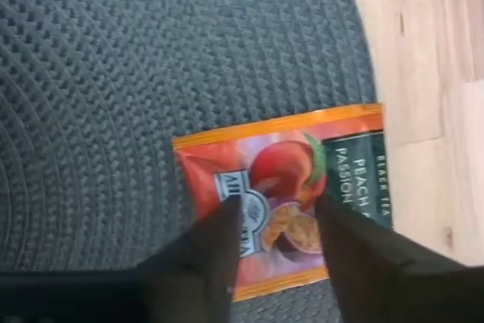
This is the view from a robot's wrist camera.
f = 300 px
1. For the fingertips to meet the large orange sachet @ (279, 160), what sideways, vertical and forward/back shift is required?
0.2 cm to the left, 2.2 cm up, 0.8 cm back.
